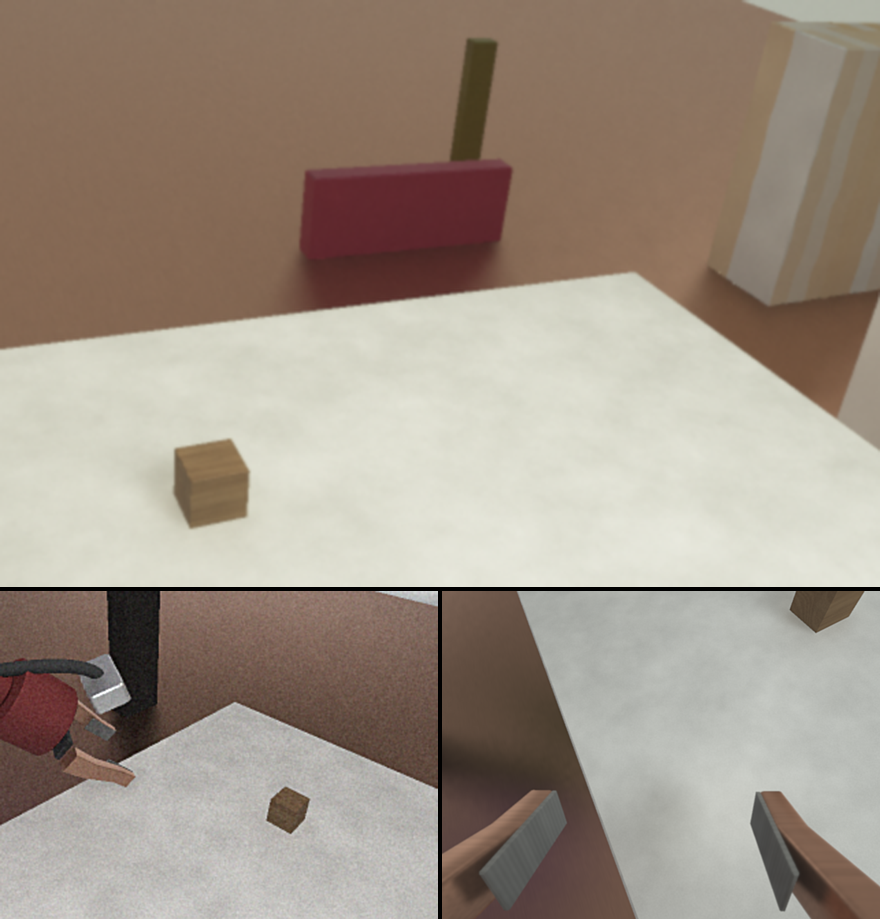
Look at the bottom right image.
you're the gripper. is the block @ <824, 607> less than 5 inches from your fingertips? No.
